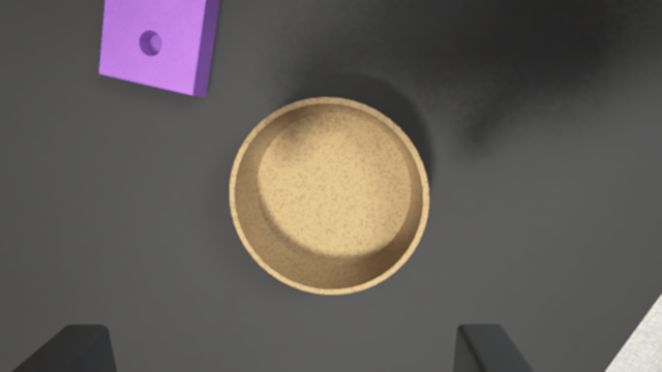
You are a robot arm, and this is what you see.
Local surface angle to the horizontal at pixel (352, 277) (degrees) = 84
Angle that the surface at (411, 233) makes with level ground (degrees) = 84
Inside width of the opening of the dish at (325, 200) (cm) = 7.6
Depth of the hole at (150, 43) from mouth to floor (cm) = 0.7
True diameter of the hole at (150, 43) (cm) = 1.1
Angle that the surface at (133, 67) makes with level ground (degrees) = 0
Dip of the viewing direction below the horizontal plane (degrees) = 78
